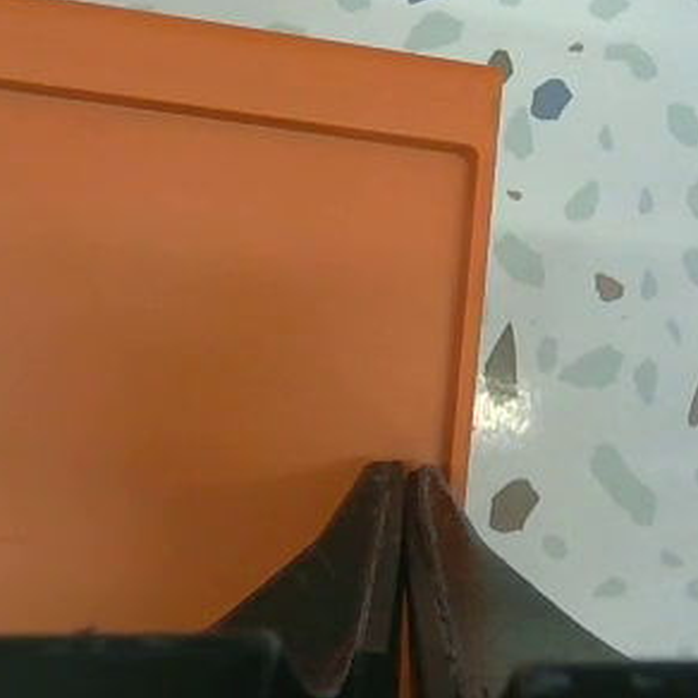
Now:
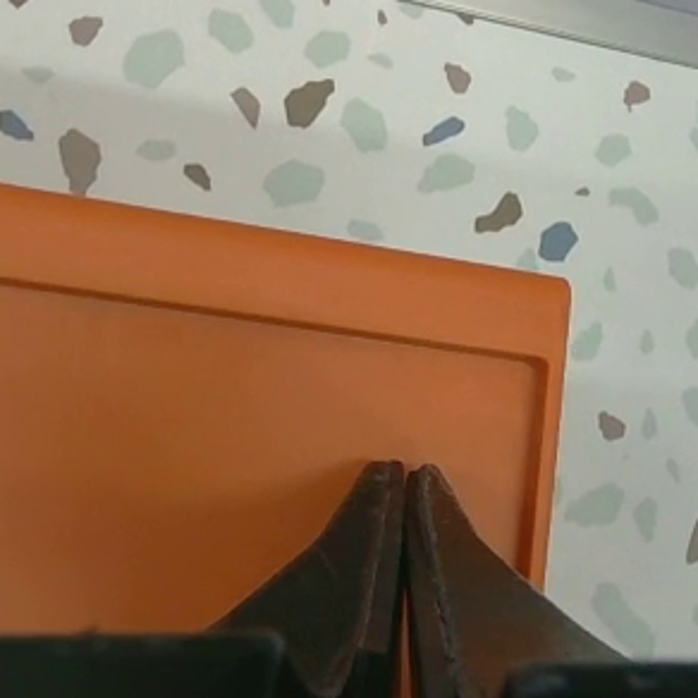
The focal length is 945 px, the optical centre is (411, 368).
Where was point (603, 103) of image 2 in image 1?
out of view
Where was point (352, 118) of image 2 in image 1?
out of view
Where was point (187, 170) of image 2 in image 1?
hidden
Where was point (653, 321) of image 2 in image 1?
[652, 180]
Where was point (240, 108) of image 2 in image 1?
out of view
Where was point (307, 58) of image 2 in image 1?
out of view
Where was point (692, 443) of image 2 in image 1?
[693, 304]
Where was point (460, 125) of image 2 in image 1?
out of view
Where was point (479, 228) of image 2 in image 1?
hidden
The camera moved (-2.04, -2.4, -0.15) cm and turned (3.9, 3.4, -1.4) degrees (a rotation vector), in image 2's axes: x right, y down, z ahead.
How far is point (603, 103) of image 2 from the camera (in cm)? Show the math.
In image 1: out of view, so can't triangulate
Depth ≈ 33.3 cm
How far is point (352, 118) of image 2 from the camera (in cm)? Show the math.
In image 1: out of view, so can't triangulate
Depth ≈ 31.0 cm
